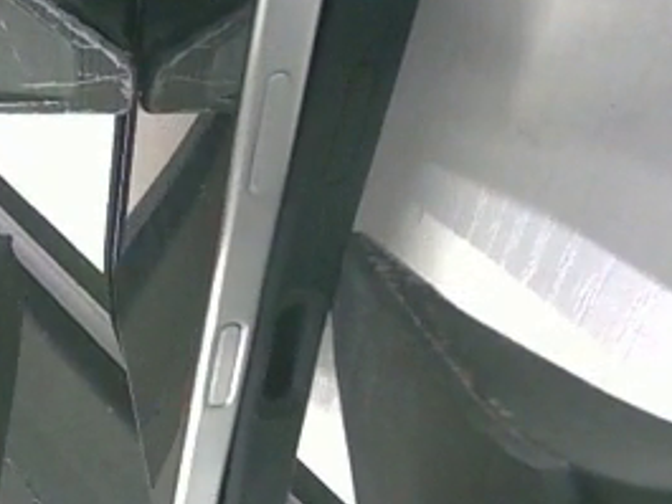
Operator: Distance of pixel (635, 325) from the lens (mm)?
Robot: 145 mm
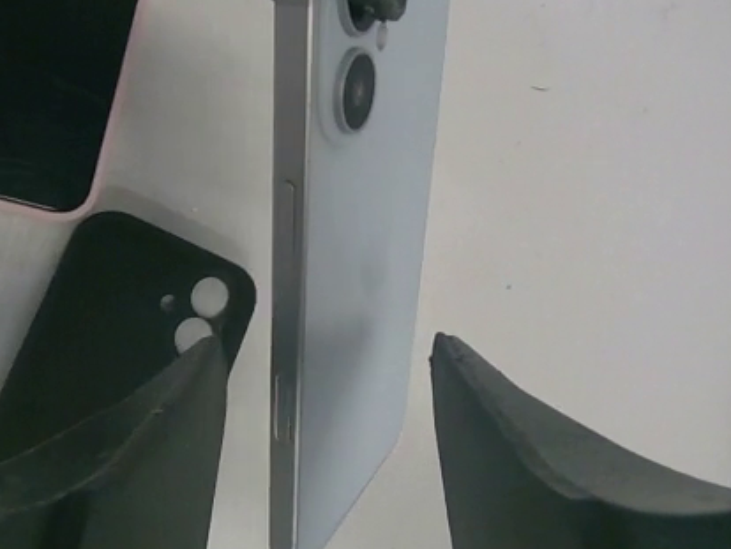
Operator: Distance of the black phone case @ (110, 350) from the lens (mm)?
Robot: 252 mm
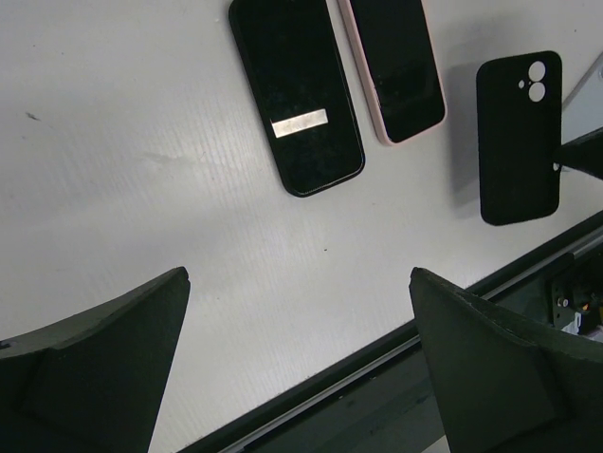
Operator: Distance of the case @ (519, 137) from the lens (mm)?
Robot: 337 mm
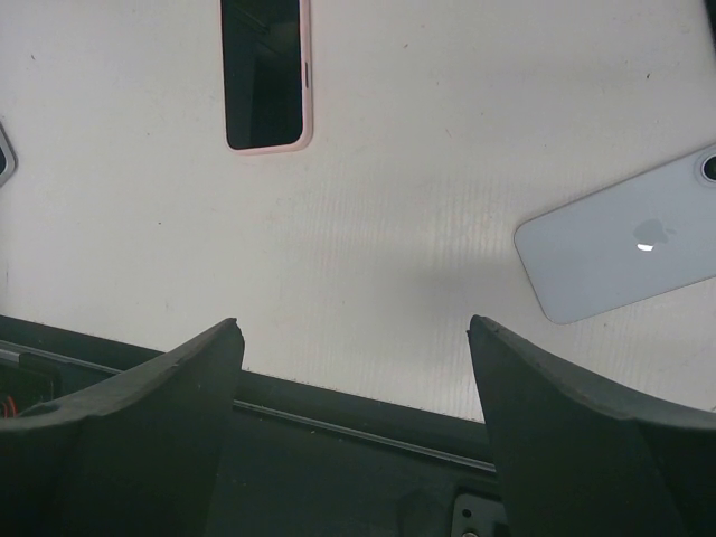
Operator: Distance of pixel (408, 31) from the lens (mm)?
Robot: 303 mm
